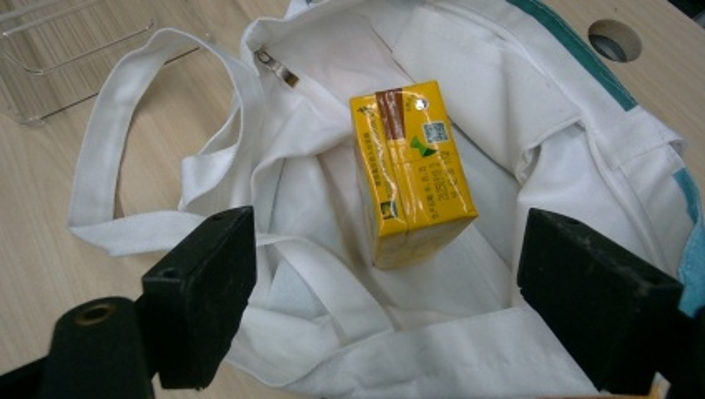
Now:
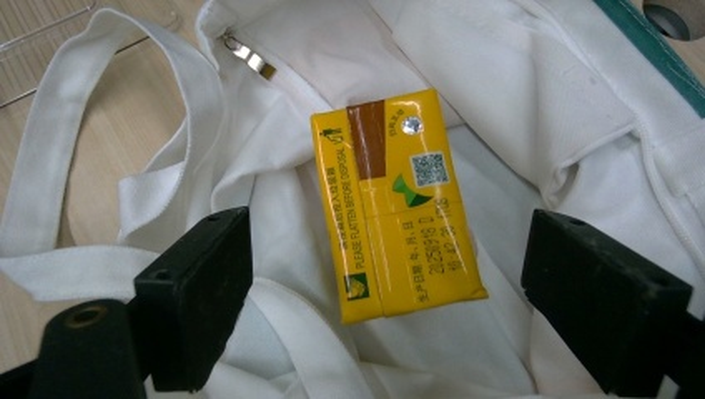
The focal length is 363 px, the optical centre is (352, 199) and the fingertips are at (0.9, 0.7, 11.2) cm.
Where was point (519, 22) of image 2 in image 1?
[492, 43]
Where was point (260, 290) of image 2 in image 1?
[295, 248]
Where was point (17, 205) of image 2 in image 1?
[81, 188]
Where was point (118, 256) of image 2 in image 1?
[182, 219]
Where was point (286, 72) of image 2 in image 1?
[307, 80]
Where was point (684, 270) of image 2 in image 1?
[620, 222]
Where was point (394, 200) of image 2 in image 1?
[412, 153]
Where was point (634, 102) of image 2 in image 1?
[578, 100]
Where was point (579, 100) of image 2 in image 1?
[538, 99]
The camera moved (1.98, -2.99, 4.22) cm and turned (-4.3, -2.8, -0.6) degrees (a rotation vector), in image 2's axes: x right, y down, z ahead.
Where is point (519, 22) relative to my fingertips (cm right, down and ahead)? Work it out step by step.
In image 1: (492, 43)
Lens distortion: small
Corrected for the turn = (492, 43) rotated by (4.3, 2.8, 0.6) degrees = (520, 8)
Disparity in y = 8 − 22 = -14 px
Pixels from centre = 8 − 199 = -191 px
Depth = (focal length × move down − pixels from centre × move ahead) ÷ disparity = (363 × (-2.99) − (-191) × 4.22) ÷ (-14) = (-1085.37 − (-806.02)) ÷ (-14) = -279.35 ÷ (-14) = 20.0 cm
Right of the camera ≈ 9.4 cm
Down from the camera ≈ -9.9 cm
From the fingertips = (right, down, depth) − fingertips = (9.4, -9.9, 20.0) − (0.9, 0.7, 11.2) = (8.5, -10.6, 8.8) cm
Between the fingers? no
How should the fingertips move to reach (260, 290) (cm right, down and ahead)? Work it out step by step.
In image 1: (295, 248)
Lens distortion: small
Corrected for the turn = (295, 248) rotated by (4.3, 2.8, 0.6) degrees = (313, 220)
Disparity in y = 220 − 290 = -70 px
Pixels from centre = 220 − 199 = 21 px
Depth = (focal length × move down − pixels from centre × move ahead) ÷ disparity = (363 × (-2.99) − 21 × 4.22) ÷ (-70) = (-1085.37 − 88.62) ÷ (-70) = -1173.99 ÷ (-70) = 16.8 cm
Right of the camera = (x − centre x) × depth ÷ focal length = (260 − 352) × 16.8 ÷ 363 = -4.3 cm
Down from the camera = (y − centre y) × depth ÷ focal length = (290 − 199) × 16.8 ÷ 363 = 4.2 cm
From the fingertips = (right, down, depth) − fingertips = (-4.3, 4.2, 16.8) − (0.9, 0.7, 11.2) = (-5.2, 3.5, 5.6) cm
Between the fingers? no
